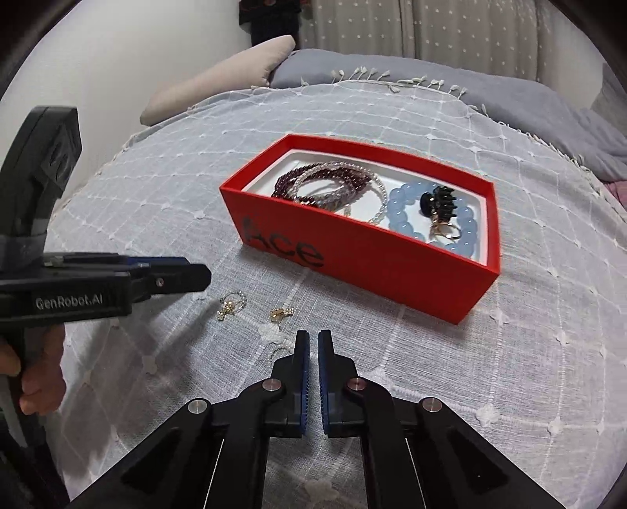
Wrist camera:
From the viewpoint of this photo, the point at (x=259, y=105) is 498mm away.
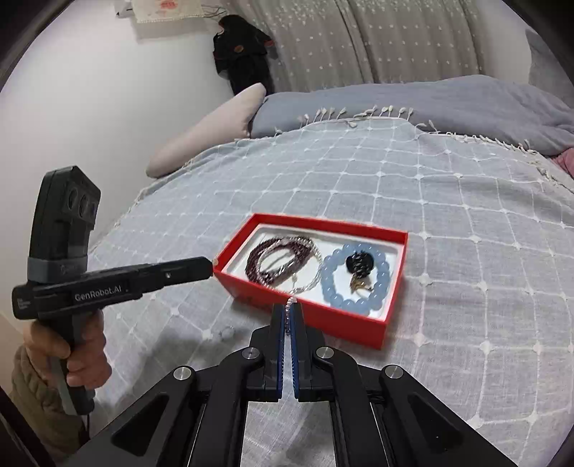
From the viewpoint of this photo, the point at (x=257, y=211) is 385mm away.
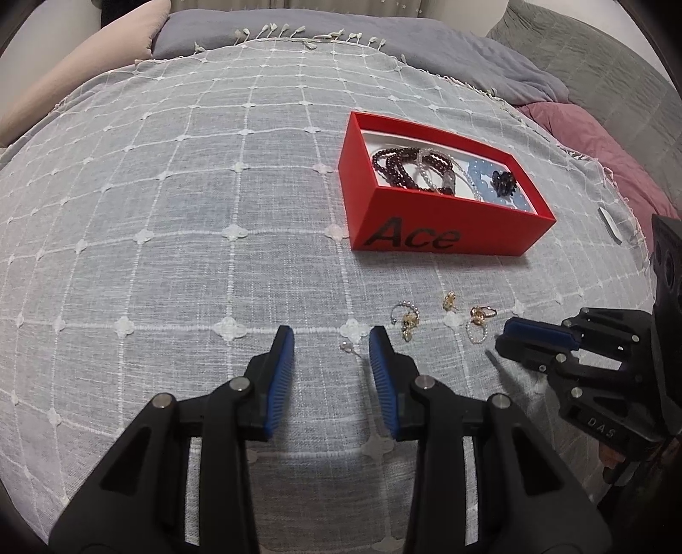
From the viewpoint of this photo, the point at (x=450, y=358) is 149mm away.
